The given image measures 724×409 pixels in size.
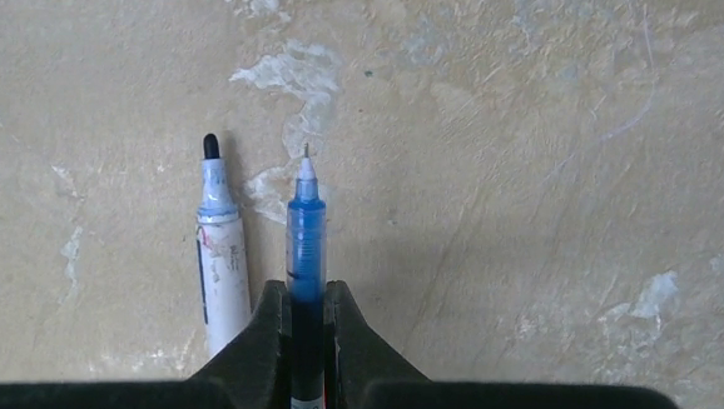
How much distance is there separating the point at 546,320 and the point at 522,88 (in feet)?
0.23

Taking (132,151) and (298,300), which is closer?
(298,300)

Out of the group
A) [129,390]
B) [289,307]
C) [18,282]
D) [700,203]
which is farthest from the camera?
[18,282]

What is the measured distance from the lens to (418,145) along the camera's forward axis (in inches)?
6.47

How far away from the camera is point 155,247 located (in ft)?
0.58

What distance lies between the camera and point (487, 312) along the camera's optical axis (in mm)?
170

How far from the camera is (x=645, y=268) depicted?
16.4 cm

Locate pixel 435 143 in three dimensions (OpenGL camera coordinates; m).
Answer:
(0.021, 0.018, -0.164)

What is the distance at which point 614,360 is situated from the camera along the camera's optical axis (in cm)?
16.9

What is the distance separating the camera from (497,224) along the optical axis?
0.544ft

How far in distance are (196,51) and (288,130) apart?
1.50 inches

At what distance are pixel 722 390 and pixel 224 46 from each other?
0.18 metres

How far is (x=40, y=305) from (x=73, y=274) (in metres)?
0.02

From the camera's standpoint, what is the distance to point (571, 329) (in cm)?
16.9

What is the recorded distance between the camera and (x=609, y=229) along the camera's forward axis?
16.3cm

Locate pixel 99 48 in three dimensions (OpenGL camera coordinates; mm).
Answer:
(-84, 50, -168)

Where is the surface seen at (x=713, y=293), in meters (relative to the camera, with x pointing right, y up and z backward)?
(0.100, -0.026, -0.163)

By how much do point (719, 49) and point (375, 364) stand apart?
5.22 inches

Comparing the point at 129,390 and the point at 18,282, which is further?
the point at 18,282

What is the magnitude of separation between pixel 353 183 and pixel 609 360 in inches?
3.70

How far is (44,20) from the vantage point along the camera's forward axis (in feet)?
0.55

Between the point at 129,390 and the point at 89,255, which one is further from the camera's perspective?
the point at 89,255

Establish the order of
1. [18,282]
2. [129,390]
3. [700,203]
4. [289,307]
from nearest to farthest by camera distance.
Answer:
[129,390], [289,307], [700,203], [18,282]
